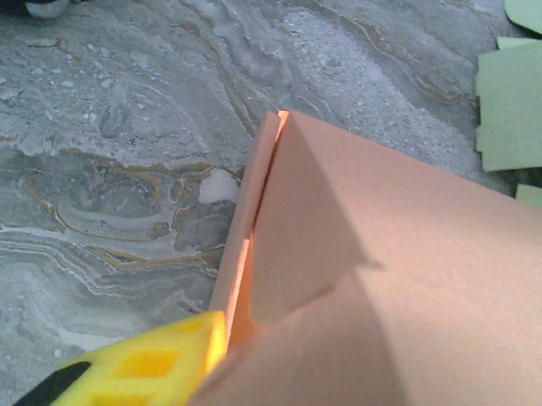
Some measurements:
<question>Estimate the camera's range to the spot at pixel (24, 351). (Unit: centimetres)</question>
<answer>11.7 centimetres</answer>
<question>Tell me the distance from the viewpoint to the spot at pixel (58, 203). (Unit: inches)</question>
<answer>5.2 inches</answer>
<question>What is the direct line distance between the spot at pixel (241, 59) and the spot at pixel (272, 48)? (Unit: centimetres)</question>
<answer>2.1 centimetres</answer>
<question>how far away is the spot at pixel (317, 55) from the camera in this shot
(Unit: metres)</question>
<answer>0.199 metres</answer>
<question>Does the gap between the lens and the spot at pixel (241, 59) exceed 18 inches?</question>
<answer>No</answer>
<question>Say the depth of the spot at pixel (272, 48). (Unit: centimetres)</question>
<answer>19.0 centimetres</answer>
